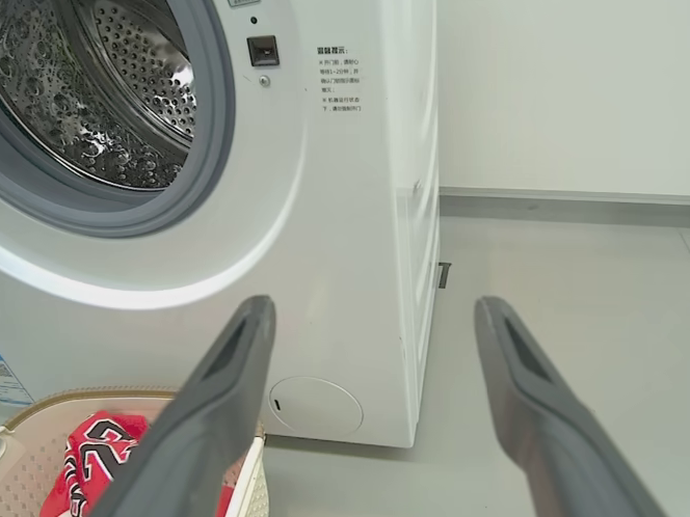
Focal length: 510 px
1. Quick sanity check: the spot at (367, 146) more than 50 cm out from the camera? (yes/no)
No
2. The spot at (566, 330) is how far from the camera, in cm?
About 73.1 cm
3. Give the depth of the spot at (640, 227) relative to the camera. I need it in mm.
About 942 mm
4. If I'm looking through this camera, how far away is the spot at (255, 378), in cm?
About 8.4 cm
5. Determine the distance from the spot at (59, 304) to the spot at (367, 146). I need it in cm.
About 38.2 cm
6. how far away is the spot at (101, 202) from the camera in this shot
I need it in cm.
About 50.5 cm
